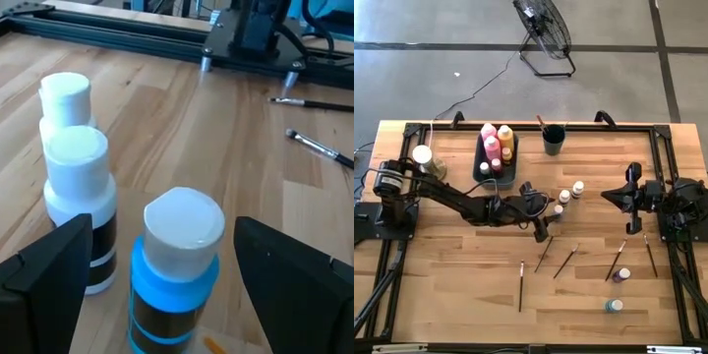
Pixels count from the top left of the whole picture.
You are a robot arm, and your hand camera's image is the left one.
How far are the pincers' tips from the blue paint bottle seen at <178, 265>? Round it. Distance is 1 cm.
